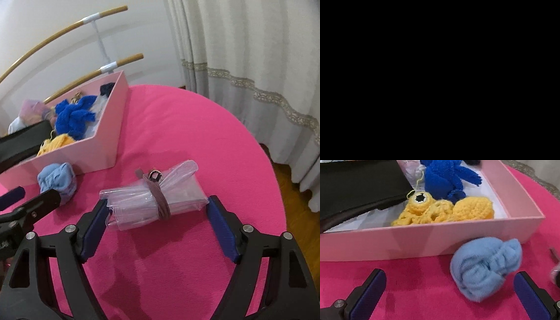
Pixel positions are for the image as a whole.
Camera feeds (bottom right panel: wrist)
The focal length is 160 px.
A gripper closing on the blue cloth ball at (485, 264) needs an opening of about 5.7 centimetres.
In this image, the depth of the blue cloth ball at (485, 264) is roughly 11.9 centimetres.
